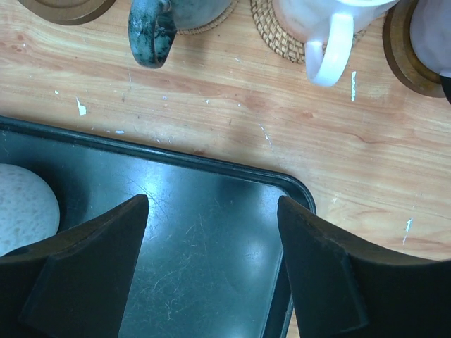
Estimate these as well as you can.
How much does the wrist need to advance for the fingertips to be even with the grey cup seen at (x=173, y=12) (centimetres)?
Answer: approx. 11.7 cm
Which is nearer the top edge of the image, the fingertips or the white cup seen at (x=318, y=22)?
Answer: the white cup seen at (x=318, y=22)
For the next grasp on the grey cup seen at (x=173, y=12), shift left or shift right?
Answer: left
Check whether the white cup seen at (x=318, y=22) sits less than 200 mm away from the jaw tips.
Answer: yes
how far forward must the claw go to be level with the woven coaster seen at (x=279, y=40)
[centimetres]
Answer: approx. 15.8 cm
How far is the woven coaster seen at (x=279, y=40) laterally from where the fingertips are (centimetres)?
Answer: 5.5 cm right
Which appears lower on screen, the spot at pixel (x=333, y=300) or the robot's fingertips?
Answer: the spot at pixel (x=333, y=300)
